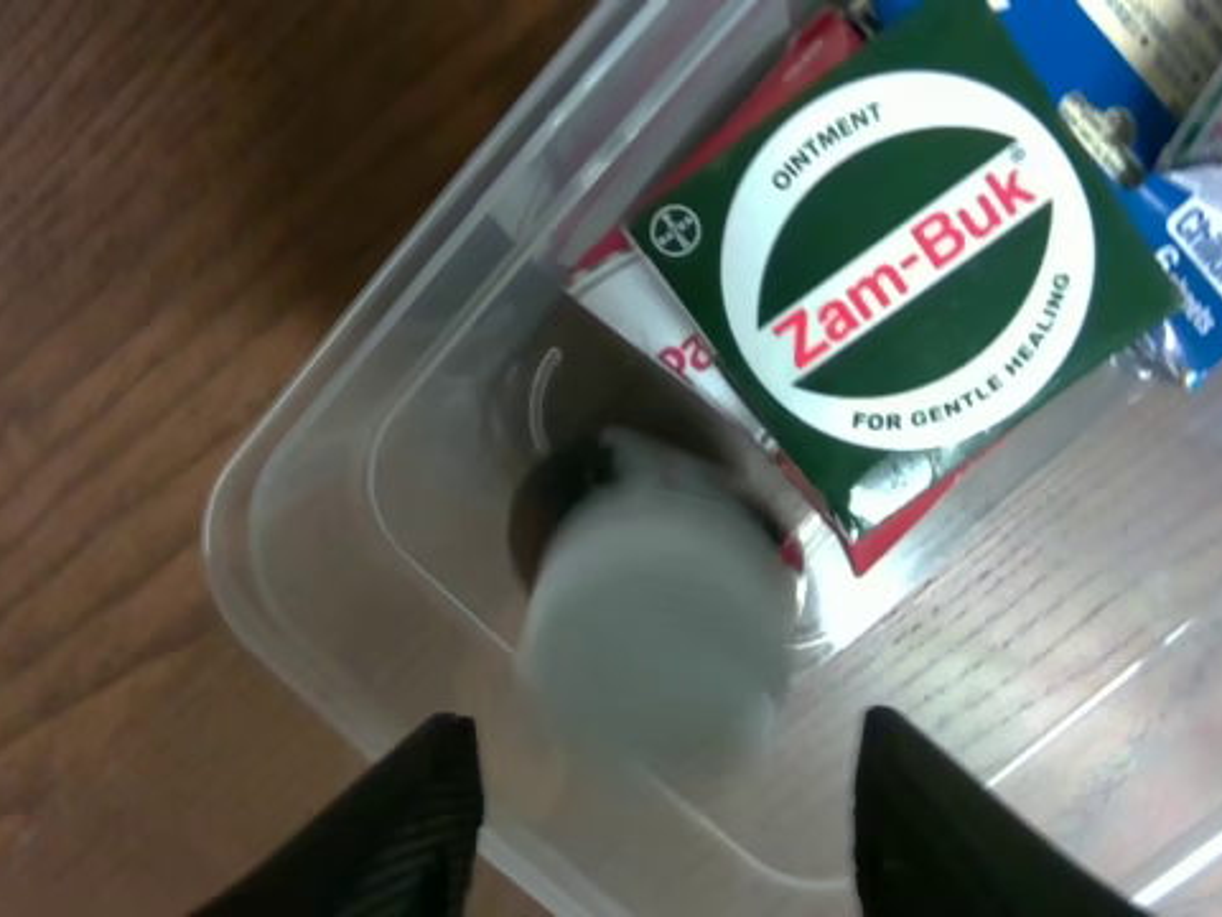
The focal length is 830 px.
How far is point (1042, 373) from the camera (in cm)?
12.6
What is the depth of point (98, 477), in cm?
21.0
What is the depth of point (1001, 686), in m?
0.21
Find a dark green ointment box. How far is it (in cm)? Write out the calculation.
Position in the image: (902, 255)
Endpoints: (736, 384), (1072, 141)
Size in the image = √((1072 - 736)² + (384 - 141)²) = 415 px
Physical size ≈ 6.1 cm
Depth = focal length · physical size / size in the image = 830 · 6.1 / 415 = 12.2 cm
